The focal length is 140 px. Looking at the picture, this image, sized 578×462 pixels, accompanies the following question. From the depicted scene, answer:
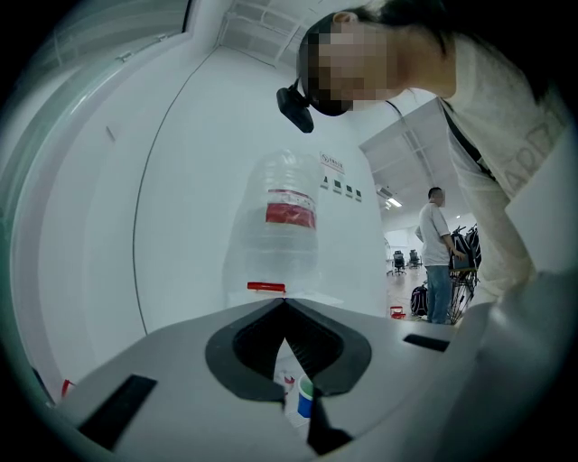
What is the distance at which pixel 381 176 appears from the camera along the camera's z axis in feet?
13.027

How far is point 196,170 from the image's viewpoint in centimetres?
49.5

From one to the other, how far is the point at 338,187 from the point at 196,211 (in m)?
0.934

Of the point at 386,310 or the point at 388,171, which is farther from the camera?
the point at 388,171

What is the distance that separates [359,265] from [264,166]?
940 millimetres

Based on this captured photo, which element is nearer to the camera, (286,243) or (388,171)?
(286,243)

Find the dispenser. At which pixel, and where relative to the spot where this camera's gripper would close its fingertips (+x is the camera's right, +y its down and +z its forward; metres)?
(287, 217), offset (-0.012, -0.090, 0.263)

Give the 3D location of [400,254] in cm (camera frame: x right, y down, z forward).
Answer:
(517.5, 114.9, 523.3)

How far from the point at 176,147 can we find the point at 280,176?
53.1 cm

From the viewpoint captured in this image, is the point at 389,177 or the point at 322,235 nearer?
the point at 322,235

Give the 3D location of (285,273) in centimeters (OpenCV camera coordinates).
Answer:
(-0.9, 12.0, 36.2)

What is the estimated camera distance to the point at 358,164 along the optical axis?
4.188 ft

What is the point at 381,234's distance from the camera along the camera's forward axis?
1.234 metres

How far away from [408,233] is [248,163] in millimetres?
7707

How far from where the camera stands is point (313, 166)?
0.473 m

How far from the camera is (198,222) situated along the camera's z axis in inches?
18.55

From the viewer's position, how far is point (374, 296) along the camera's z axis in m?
0.990

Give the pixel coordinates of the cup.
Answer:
(305,397)

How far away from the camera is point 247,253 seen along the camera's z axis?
0.382 m
